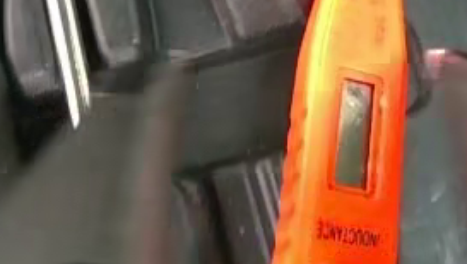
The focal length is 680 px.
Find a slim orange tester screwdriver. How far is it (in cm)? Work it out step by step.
Pixel: (341, 141)
Opposite edges: (294, 96), (404, 110)
Apparent size = sqrt((404 - 294)^2 + (110 - 96)^2) = 111 px
True size: about 1.7 cm
Distance from the camera = focal length * true size / apparent size = 680 * 1.7 / 111 = 10.4 cm
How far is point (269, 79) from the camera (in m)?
0.128
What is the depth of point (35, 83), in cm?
11.8
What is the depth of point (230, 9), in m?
0.116
